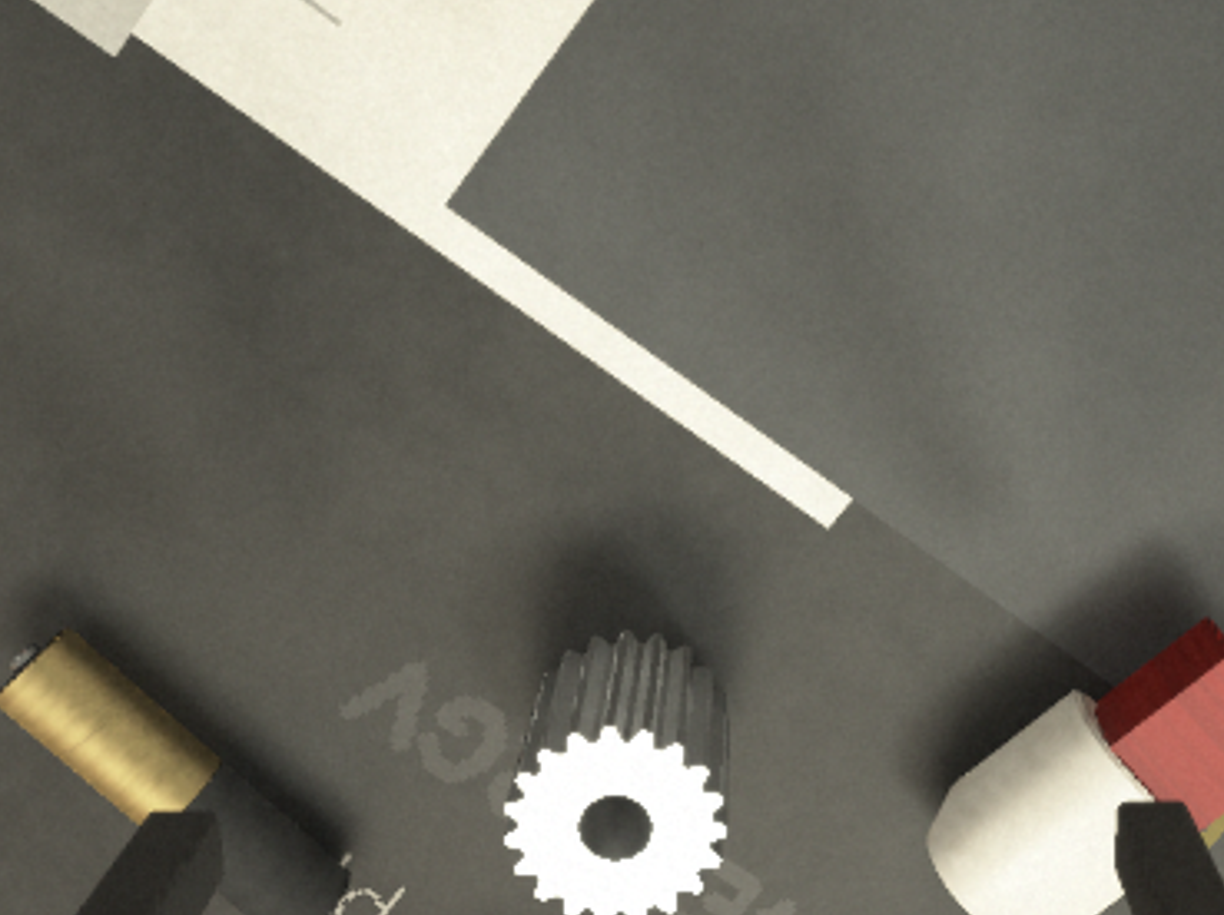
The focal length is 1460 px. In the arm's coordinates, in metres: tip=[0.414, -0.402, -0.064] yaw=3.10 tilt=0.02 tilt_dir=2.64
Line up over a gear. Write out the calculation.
Gear: pixel (635, 747)
Spot straight below the gripper: (677, 769)
Offset right in the picture ≈ -0.004 m
Offset up in the picture ≈ 0.003 m
Picture right, in the arm's axes = (cos(yaw), sin(yaw)) = (cos(3.10), sin(3.10)) = (-0.999, 0.042)
Picture up, in the arm's axes = (-sin(yaw), cos(yaw)) = (-0.042, -0.999)
Move = offset right × picture right + offset up × picture up = -0.004 × (-0.999, 0.042) + 0.003 × (-0.042, -0.999) = (0.004, -0.003) m
Target = tip + move = (0.414, -0.402) + (0.004, -0.003) = (0.418, -0.405) m
Length of the move = √(0.004² + (-0.003)²) = 0.005 m
Already lined up (within 0.02 m)? 0.005 < 0.02, so yes
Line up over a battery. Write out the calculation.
Battery: pixel (170, 774)
Spot straight below the gripper: (677, 769)
Offset right in the picture ≈ -0.057 m
Offset up in the picture ≈ -0.006 m
Picture right, in the arm's axes = (cos(yaw), sin(yaw)) = (cos(3.10), sin(3.10)) = (-0.999, 0.042)
Picture up, in the arm's axes = (-sin(yaw), cos(yaw)) = (-0.042, -0.999)
Move = offset right × picture right + offset up × picture up = -0.057 × (-0.999, 0.042) + (-0.006) × (-0.042, -0.999) = (0.057, 0.004) m
Target = tip + move = (0.414, -0.402) + (0.057, 0.004) = (0.471, -0.398) m
Length of the move = √(0.057² + 0.004²) = 0.057 m
Already lined up (within 0.02 m)? 0.057 ≥ 0.02, so no
